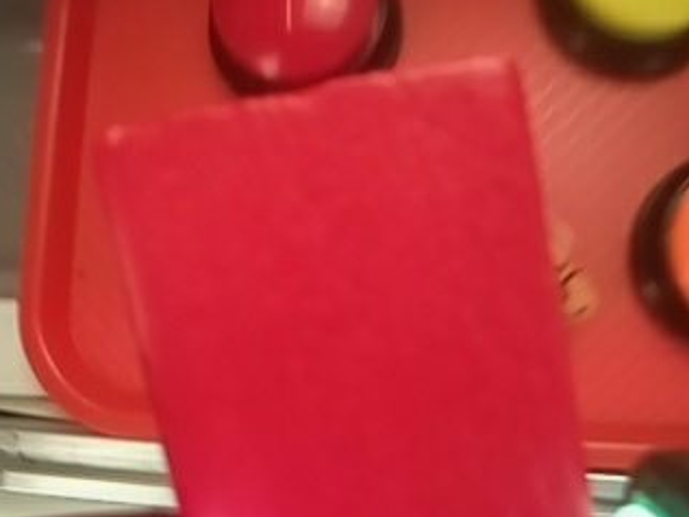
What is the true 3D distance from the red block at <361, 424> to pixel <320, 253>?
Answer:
Close to 1.5 centimetres.
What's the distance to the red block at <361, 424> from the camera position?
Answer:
6.2 centimetres, roughly.
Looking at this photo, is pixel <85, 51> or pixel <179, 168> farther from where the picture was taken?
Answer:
Pixel <85, 51> sits farther back.
